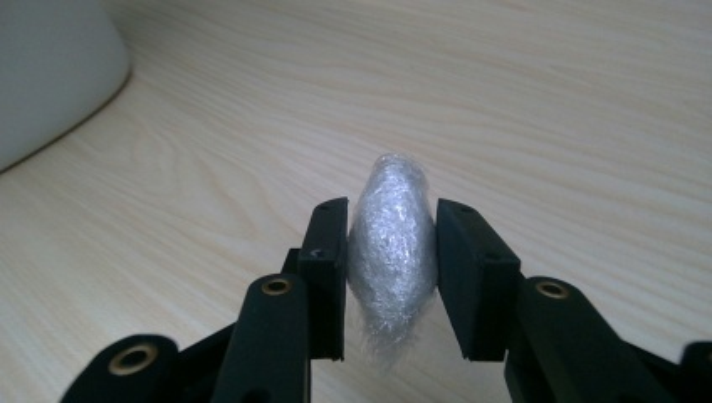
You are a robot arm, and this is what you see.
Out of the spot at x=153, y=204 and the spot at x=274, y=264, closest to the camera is the spot at x=274, y=264.
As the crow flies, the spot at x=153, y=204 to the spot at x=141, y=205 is 0.7 centimetres.
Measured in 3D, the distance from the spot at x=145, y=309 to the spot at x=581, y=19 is 32.2 centimetres.
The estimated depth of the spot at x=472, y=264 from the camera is 7.5 centimetres.
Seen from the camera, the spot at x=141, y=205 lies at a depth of 20.2 centimetres.
